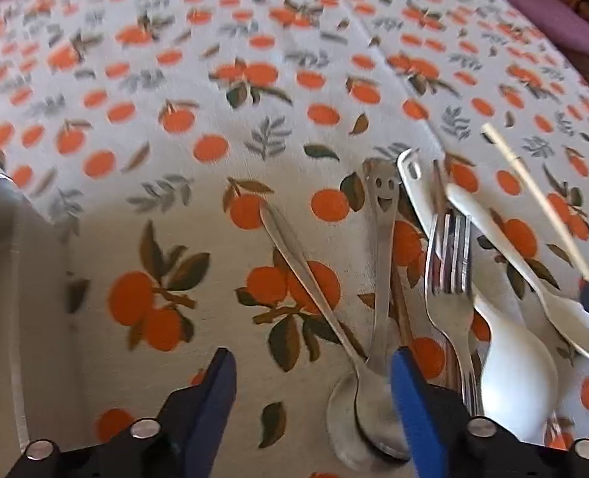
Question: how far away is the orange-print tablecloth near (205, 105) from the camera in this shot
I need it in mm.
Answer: Approximately 234 mm

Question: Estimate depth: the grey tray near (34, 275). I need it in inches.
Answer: Approximately 5.1 in

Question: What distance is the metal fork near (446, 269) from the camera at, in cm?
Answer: Approximately 18.0 cm

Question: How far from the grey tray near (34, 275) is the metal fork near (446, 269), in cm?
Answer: Approximately 19.4 cm

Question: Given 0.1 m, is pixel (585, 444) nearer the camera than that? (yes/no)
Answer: Yes

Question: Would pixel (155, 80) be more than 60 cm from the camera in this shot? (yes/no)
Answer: No

